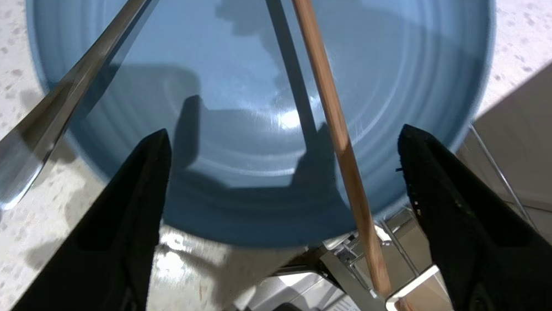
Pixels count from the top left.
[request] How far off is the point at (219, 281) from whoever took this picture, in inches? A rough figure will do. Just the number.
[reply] 7
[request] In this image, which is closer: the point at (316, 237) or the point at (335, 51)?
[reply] point at (316, 237)
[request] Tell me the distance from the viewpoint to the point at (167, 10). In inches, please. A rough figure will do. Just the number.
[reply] 7
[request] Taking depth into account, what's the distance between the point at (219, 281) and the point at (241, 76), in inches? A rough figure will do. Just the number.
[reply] 4
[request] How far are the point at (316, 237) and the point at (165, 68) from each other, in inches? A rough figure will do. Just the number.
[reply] 4
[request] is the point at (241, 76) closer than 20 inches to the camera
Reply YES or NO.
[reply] YES
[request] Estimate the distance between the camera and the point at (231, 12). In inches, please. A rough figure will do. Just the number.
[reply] 7
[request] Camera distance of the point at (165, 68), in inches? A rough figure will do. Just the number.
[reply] 7
